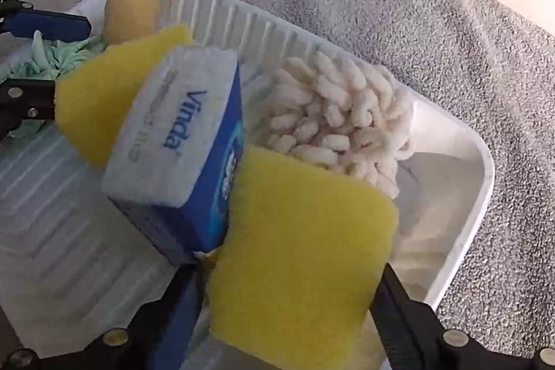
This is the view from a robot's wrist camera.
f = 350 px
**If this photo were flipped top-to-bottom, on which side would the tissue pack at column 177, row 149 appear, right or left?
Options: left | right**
left

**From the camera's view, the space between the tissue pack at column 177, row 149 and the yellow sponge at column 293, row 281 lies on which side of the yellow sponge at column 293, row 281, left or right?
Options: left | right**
left

